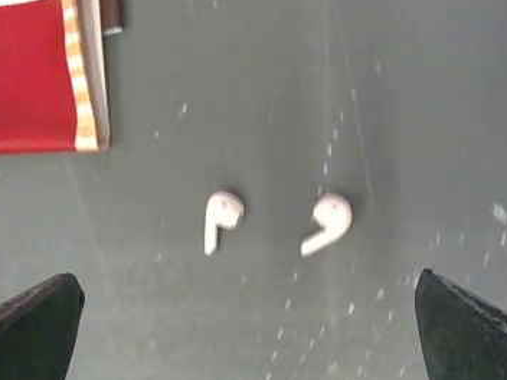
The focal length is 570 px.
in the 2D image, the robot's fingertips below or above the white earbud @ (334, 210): below
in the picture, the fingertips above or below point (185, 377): above
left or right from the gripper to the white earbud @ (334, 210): right
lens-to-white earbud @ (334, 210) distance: 26.1 cm
